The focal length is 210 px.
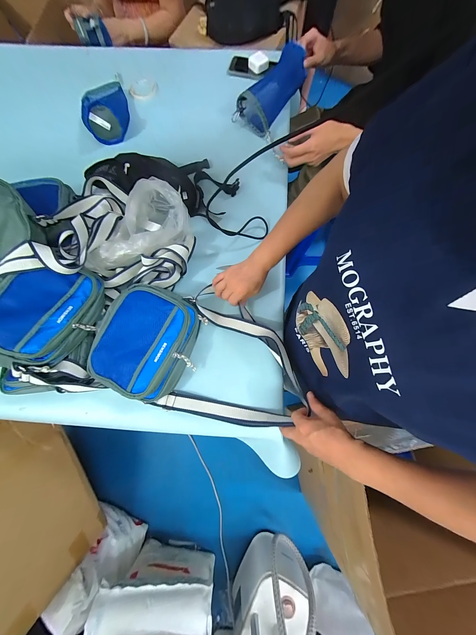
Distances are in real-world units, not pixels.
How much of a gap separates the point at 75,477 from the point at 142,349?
3.396 feet

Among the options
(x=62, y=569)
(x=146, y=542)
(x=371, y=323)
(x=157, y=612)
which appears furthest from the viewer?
(x=146, y=542)

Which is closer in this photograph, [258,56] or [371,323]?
[371,323]

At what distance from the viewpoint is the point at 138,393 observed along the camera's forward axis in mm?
400

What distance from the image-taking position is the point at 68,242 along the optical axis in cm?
48.8

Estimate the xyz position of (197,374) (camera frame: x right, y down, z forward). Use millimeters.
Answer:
(-90, 125, 471)

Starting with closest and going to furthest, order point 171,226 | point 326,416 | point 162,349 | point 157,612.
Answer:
point 326,416 < point 162,349 < point 171,226 < point 157,612

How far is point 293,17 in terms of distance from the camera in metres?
0.876

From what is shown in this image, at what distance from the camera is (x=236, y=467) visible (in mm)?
1057

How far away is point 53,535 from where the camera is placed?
0.831m

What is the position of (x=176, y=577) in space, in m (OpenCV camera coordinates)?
(-0.220, 0.923, 0.755)

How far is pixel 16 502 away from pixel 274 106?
174.6 cm

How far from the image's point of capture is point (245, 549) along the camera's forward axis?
36.36 inches

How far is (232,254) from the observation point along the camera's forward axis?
0.547 metres

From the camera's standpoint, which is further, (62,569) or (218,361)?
(62,569)

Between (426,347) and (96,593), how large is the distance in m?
1.196

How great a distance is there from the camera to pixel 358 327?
0.215 m

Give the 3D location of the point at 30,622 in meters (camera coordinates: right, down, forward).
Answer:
(-0.620, 0.909, 0.636)

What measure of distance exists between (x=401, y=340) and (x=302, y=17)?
1.589 meters

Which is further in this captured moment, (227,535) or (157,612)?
(227,535)

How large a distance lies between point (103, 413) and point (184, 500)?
0.943m

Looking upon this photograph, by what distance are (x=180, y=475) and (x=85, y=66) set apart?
5.748 feet

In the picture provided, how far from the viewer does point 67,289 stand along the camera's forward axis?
0.436 meters
